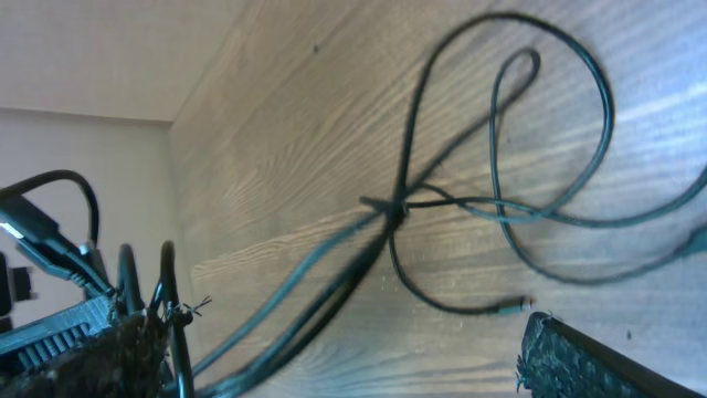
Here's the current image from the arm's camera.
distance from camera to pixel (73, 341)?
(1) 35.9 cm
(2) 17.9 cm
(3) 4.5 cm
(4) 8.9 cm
2
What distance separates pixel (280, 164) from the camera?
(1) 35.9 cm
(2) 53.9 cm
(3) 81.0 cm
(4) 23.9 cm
2
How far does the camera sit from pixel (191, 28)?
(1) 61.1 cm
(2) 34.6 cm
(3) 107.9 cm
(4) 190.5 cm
1
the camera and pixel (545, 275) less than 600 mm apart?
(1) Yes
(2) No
1
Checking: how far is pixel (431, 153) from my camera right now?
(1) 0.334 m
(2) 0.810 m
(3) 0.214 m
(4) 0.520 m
1
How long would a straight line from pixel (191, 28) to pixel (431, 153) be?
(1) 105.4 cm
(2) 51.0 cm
2
